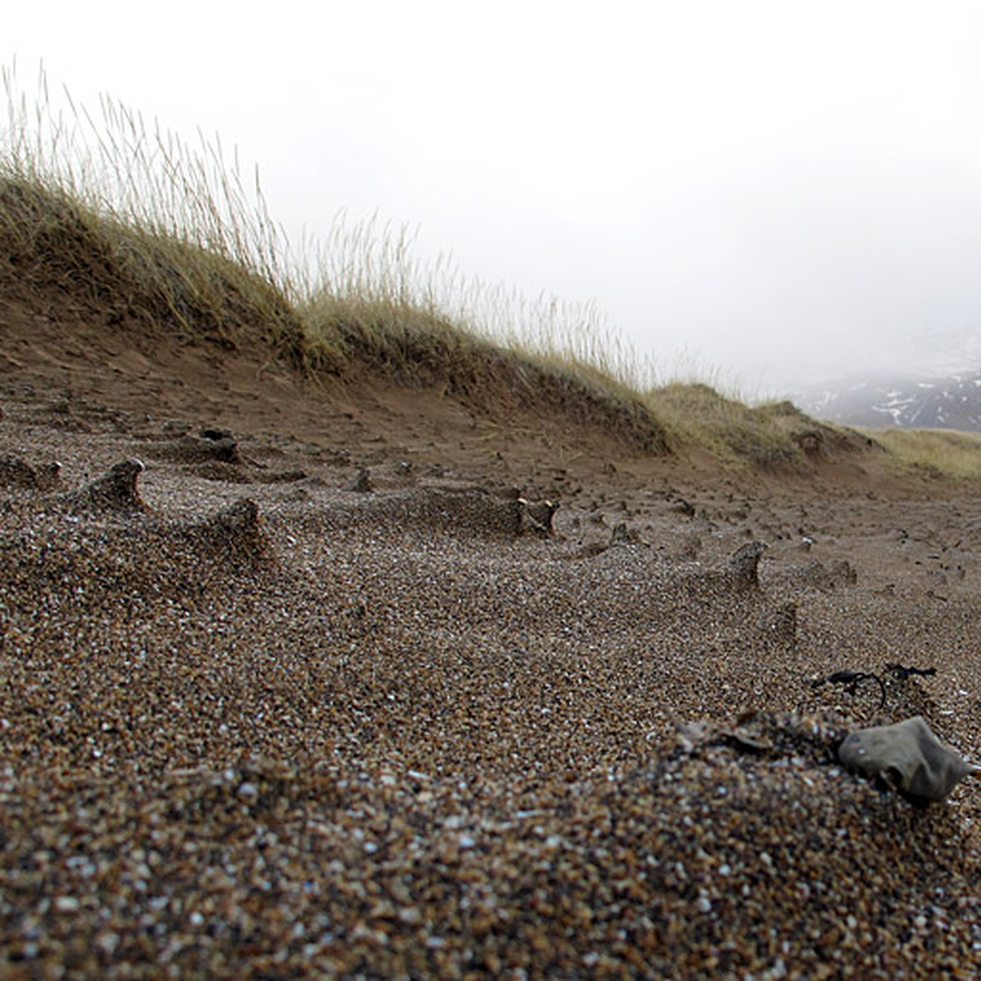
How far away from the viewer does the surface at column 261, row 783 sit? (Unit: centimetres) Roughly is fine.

Approx. 27 centimetres

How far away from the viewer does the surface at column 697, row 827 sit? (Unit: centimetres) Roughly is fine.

Approx. 27 centimetres

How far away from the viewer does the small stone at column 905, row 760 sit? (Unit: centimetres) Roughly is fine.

Approx. 30 centimetres

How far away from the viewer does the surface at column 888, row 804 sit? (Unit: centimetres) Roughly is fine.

Approx. 29 centimetres

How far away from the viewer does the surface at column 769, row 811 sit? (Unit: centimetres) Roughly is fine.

Approx. 28 centimetres

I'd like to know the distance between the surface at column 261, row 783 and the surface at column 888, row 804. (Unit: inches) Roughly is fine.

Approx. 8 inches

